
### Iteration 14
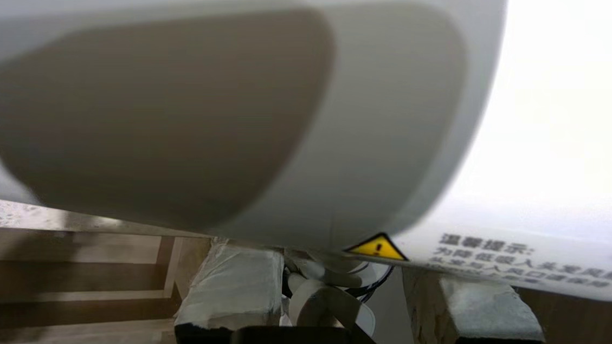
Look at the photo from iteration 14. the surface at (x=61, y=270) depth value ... 60.6 centimeters

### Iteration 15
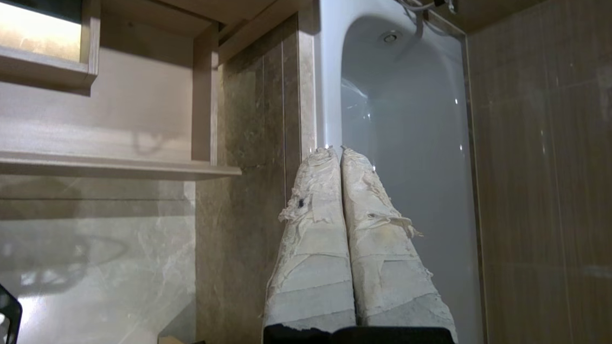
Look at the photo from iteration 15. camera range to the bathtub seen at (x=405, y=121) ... 116.9 centimeters

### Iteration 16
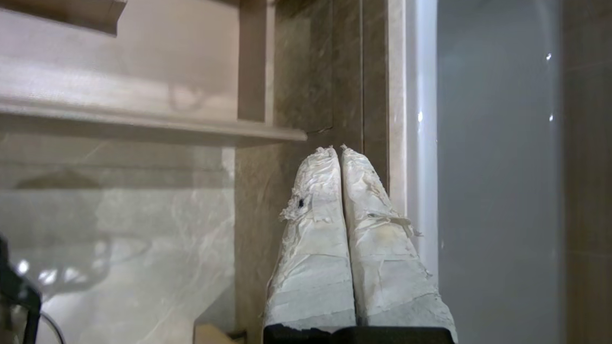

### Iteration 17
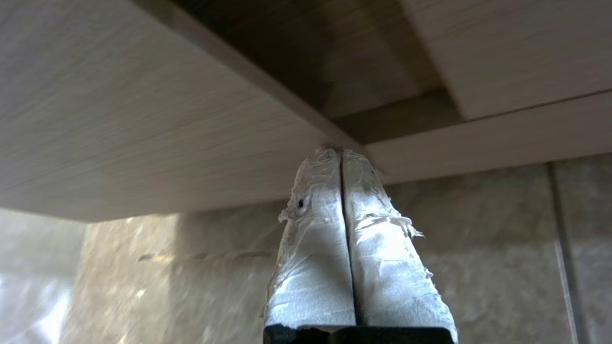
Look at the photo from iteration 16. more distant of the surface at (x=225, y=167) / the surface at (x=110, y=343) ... the surface at (x=225, y=167)
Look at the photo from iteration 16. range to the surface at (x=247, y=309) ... 86.0 centimeters
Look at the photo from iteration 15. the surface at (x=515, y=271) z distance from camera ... 103.8 centimeters
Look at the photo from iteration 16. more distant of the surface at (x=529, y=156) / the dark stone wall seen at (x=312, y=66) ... the surface at (x=529, y=156)
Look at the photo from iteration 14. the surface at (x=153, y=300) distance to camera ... 66.5 centimeters
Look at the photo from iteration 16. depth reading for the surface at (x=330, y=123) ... 62.3 centimeters
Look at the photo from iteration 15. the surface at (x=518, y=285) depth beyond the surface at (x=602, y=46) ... 13.5 centimeters
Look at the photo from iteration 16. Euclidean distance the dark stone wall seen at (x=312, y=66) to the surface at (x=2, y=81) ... 46.1 centimeters
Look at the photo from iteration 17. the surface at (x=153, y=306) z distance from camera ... 36.6 centimeters
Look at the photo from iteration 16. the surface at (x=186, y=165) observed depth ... 84.0 centimeters
